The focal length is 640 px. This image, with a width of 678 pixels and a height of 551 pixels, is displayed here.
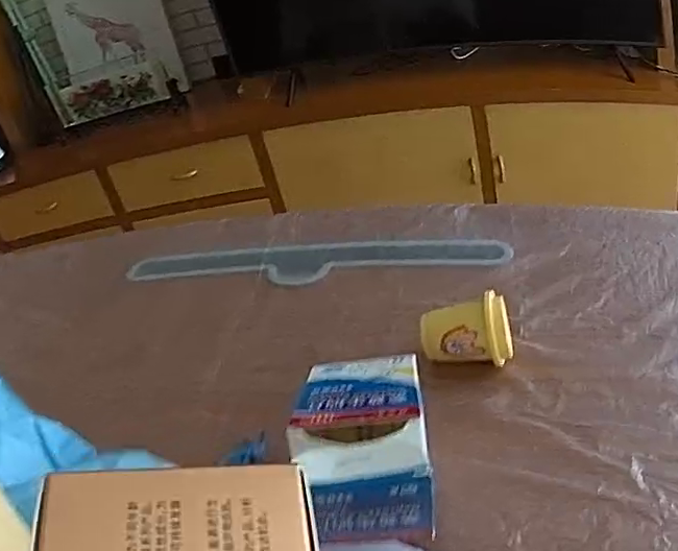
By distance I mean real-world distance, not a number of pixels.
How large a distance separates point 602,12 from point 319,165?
0.929 metres

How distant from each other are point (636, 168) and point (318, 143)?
85.5 centimetres

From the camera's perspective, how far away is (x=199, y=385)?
1.110 feet

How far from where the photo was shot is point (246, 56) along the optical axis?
5.741 feet

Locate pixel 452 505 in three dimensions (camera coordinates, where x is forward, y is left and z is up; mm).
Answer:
(250, -49, -91)

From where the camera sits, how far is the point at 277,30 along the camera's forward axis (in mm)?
1710

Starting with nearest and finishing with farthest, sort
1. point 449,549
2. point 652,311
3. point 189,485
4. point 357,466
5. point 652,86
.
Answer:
point 189,485 < point 357,466 < point 449,549 < point 652,311 < point 652,86

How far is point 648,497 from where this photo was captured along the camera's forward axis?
238mm

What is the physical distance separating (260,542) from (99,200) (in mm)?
1850

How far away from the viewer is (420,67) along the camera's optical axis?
5.925ft

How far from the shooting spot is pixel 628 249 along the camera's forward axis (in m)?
0.387

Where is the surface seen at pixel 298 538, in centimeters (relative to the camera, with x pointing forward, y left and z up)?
(9.6, 0.6, -4.1)

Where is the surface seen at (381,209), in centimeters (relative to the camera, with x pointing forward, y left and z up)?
(46.9, -3.2, 4.9)

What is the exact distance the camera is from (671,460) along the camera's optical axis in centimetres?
25.2

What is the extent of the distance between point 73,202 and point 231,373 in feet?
5.393

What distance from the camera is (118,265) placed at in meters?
0.478

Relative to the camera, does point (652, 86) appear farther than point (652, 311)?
Yes

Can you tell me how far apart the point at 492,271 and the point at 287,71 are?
1.666 metres

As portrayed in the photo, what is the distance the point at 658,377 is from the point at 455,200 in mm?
1461

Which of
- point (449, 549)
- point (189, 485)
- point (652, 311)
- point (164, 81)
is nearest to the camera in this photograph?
point (189, 485)

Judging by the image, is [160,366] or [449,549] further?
[160,366]

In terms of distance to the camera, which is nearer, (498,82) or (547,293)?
(547,293)

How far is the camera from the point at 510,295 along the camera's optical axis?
363 mm
